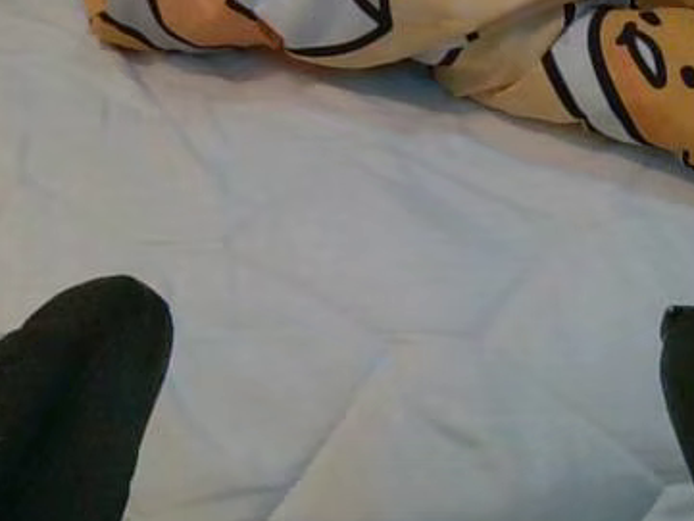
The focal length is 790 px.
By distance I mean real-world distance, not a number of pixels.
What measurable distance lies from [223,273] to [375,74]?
17.0 cm

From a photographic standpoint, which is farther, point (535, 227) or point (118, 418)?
point (535, 227)

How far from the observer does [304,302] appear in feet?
1.08

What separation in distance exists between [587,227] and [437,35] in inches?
4.78

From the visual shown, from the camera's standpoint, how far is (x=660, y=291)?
0.33m

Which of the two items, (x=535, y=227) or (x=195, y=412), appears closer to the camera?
(x=195, y=412)

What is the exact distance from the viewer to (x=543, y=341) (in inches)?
12.47

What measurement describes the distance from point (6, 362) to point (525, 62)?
0.35 meters

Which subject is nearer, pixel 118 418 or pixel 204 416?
pixel 118 418

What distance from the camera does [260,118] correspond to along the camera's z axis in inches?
16.67

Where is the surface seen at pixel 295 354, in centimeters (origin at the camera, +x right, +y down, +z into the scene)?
(-2.0, 3.8, 31.3)

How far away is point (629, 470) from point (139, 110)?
30.6cm

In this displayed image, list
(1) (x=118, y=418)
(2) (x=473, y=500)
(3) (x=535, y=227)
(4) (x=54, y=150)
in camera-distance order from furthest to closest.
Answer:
(4) (x=54, y=150) → (3) (x=535, y=227) → (2) (x=473, y=500) → (1) (x=118, y=418)

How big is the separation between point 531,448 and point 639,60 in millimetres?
192

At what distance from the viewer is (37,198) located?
38.3 centimetres

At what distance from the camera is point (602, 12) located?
38.7 centimetres

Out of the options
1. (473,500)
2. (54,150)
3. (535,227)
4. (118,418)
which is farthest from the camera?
(54,150)

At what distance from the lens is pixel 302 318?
1.066ft

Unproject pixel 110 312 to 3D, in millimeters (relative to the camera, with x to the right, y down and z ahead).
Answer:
(-26, 6, 88)

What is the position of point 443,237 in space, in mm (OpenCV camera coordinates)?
(43, -10, 354)

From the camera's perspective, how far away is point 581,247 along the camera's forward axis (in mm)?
346

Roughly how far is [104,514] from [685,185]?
34.9 centimetres

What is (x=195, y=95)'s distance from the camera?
1.454 ft
